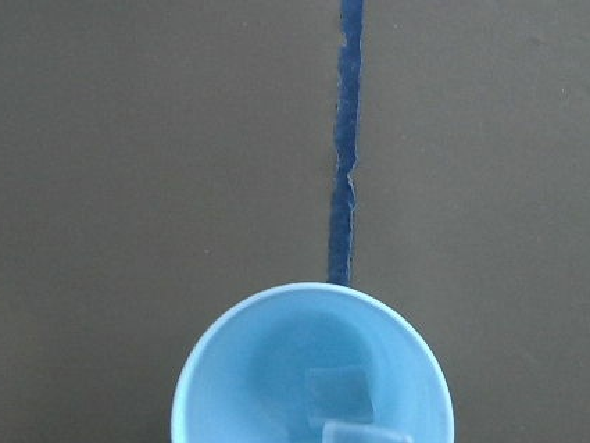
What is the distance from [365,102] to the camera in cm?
26.7

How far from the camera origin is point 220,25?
271 millimetres

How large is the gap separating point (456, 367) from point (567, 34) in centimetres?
14.6

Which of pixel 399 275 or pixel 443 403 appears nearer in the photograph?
pixel 443 403

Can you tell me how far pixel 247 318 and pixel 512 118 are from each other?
14.4 cm

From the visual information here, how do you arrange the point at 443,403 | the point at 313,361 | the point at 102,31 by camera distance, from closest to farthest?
the point at 443,403, the point at 313,361, the point at 102,31

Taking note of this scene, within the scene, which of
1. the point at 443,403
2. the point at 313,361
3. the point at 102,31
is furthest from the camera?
the point at 102,31

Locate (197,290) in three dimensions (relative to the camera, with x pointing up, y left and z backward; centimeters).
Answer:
(-2.8, 3.9, -26.3)

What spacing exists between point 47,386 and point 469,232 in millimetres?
181

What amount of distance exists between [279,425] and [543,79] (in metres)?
0.176

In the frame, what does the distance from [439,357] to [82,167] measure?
0.166 m

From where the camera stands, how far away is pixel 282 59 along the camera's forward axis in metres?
0.269

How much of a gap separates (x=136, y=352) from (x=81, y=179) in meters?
0.075

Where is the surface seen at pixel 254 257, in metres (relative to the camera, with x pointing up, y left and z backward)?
(-0.015, 0.016, -0.263)

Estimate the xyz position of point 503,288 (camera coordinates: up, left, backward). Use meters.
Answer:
(-0.027, -0.084, -0.260)

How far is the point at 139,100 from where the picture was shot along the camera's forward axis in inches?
10.61

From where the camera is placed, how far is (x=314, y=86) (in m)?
0.268

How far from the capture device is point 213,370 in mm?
204

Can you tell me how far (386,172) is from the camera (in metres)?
0.265

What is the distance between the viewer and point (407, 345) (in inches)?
7.46

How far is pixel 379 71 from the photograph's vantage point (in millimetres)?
268

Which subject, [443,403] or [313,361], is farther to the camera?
[313,361]
